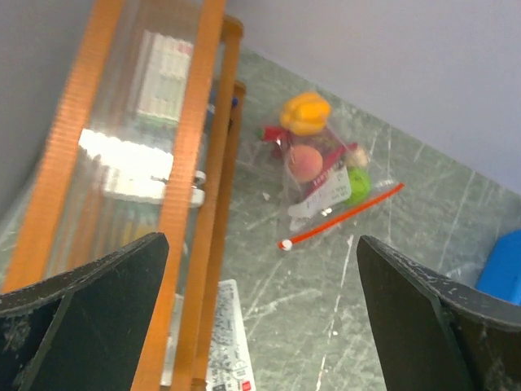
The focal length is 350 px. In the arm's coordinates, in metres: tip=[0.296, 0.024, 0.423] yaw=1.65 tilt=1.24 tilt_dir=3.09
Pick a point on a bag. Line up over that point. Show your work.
Bag: at (321, 175)
Spot straight below the gripper: (186, 284)
Error right in the image: about 0.215 m
Error up in the image: about 0.192 m
Image right, in the arm's axes = (cos(yaw), sin(yaw)) = (cos(1.65), sin(1.65)) = (-0.079, 0.997)
Image up, in the arm's axes = (-sin(yaw), cos(yaw)) = (-0.997, -0.079)
Move = error right * image right + error up * image up = 0.215 * (-0.079, 0.997) + 0.192 * (-0.997, -0.079) = (-0.208, 0.199) m
Goal = tip + move = (0.296, 0.024) + (-0.208, 0.199) = (0.088, 0.223) m
Distance to move = sqrt((-0.208)^2 + 0.199^2) = 0.288 m
Lined up to begin with (within 0.02 m)? 0.288 >= 0.02, so no
